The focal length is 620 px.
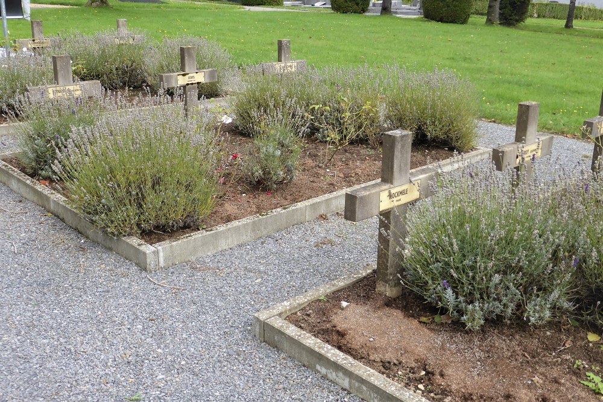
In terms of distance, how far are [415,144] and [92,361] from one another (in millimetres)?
4871

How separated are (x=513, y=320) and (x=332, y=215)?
93.2 inches

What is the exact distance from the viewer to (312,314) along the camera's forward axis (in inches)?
145

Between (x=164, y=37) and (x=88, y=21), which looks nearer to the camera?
(x=164, y=37)

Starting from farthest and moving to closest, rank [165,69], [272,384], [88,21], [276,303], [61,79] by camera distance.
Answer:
[88,21], [165,69], [61,79], [276,303], [272,384]

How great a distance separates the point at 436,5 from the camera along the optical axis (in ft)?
84.0

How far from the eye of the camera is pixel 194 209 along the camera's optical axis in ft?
15.9

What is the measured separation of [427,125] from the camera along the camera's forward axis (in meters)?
7.02

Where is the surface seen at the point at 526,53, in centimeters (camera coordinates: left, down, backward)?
(-605, -395, -1673)

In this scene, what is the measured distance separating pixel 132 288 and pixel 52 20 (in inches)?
713

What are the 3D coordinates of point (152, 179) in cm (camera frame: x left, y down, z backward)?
(113, -16, -472)

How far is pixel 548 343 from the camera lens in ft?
10.8

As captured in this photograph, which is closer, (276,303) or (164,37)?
(276,303)

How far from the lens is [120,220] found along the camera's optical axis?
181 inches

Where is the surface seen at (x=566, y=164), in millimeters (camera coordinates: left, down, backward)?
(-2984, -407, -7012)

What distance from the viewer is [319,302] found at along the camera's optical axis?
3.79 meters

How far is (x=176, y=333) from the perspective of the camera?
366 cm

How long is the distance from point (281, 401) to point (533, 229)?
5.31 feet

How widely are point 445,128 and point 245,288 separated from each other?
12.0ft

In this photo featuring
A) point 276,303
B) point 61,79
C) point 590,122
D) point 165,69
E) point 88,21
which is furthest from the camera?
point 88,21

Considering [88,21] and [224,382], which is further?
[88,21]

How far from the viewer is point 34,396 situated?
3086 millimetres

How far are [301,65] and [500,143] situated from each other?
2800 millimetres
